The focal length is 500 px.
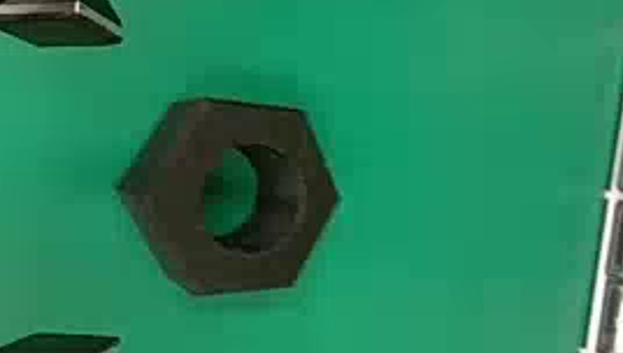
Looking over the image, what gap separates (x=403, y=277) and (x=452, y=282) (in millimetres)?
52

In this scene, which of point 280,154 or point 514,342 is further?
point 514,342

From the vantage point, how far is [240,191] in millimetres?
278

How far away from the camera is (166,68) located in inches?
10.06

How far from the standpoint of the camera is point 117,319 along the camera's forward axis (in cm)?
25.0

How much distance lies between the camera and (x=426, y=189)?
1.157 feet

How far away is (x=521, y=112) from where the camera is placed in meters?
0.41

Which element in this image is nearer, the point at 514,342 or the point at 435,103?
the point at 435,103

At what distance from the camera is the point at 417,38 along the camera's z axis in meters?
0.34

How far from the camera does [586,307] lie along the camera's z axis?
1.588ft

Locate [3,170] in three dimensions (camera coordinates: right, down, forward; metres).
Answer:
(-0.132, -0.002, 0.224)

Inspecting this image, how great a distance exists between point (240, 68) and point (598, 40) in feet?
1.20

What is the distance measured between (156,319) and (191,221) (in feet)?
0.25

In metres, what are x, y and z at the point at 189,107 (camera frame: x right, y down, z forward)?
(-0.053, -0.030, 0.226)

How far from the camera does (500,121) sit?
39.2 cm

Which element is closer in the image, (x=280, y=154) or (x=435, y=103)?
(x=280, y=154)

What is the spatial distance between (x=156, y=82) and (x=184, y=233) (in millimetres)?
84
